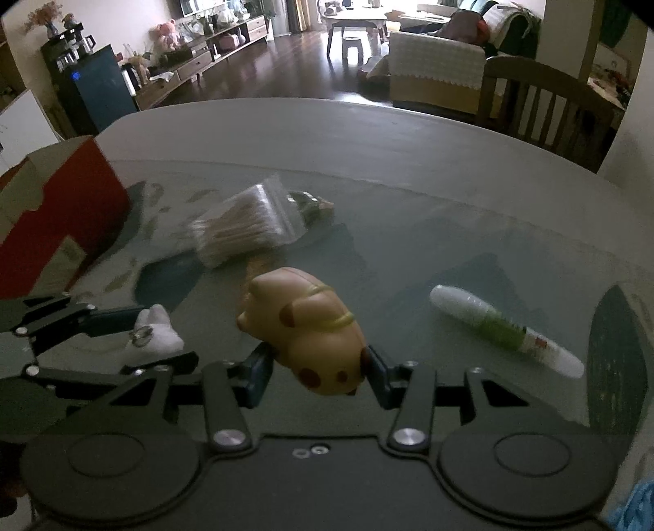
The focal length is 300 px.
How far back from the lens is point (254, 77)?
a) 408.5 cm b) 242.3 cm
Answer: b) 242.3 cm
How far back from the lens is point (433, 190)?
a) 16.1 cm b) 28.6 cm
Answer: b) 28.6 cm
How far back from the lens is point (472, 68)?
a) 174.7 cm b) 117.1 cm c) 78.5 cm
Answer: b) 117.1 cm
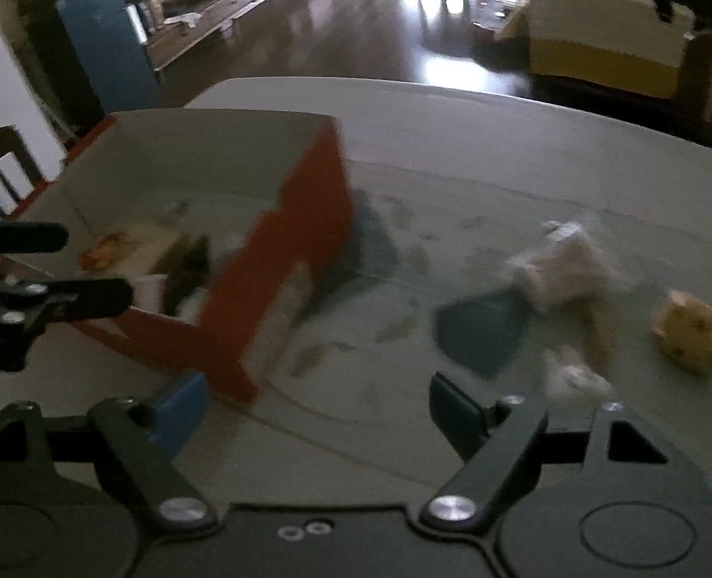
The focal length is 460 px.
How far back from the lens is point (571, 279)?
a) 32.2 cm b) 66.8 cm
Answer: a) 32.2 cm
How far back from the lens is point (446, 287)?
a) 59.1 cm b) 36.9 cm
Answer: b) 36.9 cm
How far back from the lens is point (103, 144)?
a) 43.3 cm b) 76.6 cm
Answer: a) 43.3 cm
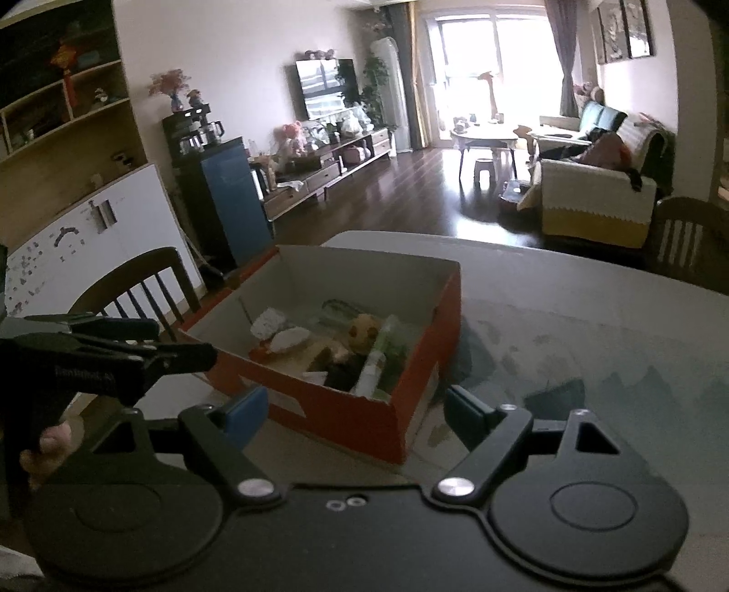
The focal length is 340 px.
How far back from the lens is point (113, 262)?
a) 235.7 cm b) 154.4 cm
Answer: b) 154.4 cm
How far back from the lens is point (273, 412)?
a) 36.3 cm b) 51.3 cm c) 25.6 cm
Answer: a) 36.3 cm
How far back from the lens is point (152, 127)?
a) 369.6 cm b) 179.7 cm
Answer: b) 179.7 cm
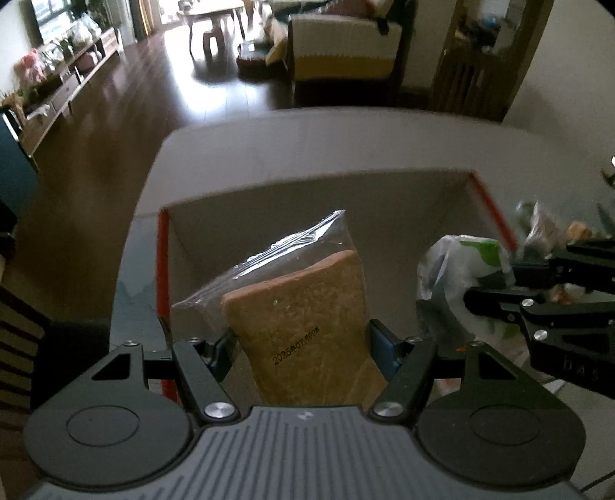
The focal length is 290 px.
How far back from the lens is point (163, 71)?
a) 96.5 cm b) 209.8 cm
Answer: b) 209.8 cm
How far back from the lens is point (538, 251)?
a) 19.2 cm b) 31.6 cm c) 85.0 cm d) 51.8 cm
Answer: b) 31.6 cm
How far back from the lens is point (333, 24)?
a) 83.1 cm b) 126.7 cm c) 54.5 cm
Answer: b) 126.7 cm
